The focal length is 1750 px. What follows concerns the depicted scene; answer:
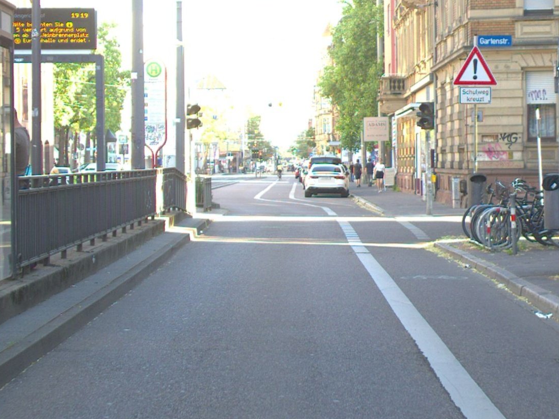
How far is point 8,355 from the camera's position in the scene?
12.7 meters

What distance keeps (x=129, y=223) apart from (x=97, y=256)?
4.69 metres

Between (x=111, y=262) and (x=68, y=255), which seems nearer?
(x=68, y=255)

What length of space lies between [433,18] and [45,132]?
54801mm

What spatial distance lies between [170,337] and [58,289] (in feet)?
6.23

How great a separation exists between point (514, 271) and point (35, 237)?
8.42 meters

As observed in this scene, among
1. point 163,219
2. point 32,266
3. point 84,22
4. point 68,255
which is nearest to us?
point 32,266

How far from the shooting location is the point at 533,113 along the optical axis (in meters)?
50.8

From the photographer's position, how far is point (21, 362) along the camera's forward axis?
12.3m

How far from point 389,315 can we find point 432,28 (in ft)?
182

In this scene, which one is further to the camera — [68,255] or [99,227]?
[99,227]

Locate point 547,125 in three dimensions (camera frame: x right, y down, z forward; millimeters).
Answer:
(7880, -2453, 51295)

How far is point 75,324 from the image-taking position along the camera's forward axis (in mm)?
15350

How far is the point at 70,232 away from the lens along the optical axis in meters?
19.3

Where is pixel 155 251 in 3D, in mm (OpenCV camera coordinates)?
(-1908, 646, 27104)

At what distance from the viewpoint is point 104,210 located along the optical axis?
22.6m

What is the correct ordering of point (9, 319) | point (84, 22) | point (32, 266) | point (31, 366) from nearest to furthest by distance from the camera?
point (31, 366)
point (9, 319)
point (32, 266)
point (84, 22)

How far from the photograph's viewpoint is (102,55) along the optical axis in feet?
82.7

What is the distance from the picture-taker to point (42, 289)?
16.3 m

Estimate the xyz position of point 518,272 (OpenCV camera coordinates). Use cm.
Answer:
(313, 83, 2290)

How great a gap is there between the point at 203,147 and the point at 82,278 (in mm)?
28769

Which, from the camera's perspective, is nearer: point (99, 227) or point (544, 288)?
point (544, 288)

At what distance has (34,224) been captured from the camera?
16.8 meters
